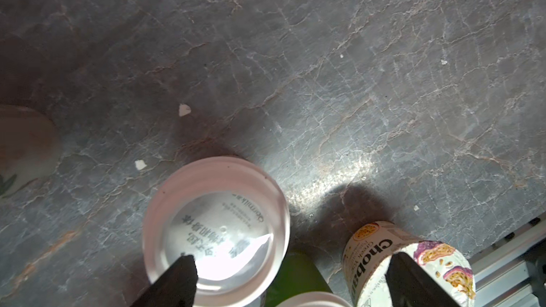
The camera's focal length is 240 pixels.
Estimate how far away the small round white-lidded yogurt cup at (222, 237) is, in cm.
11.3
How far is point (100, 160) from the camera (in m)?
0.171
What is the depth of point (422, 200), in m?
0.228
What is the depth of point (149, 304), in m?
0.069
